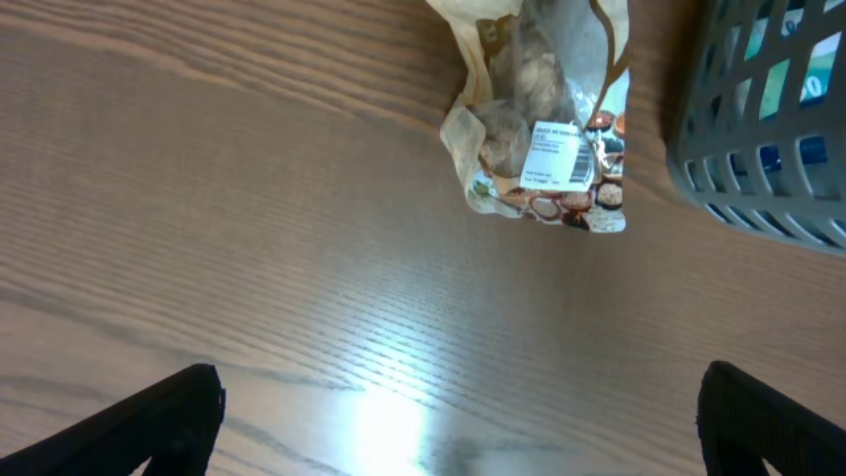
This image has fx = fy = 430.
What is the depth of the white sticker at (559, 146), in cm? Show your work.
True size ~ 4.0 cm
Edges: (556, 189), (561, 123)
Size in the image = sqrt((561 - 556)**2 + (189 - 123)**2) = 66 px
Distance from the camera = focal length * true size / size in the image = 430 * 4.0 / 66 = 26.1 cm
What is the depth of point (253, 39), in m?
0.290
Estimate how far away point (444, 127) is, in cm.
26.0
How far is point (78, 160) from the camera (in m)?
0.301
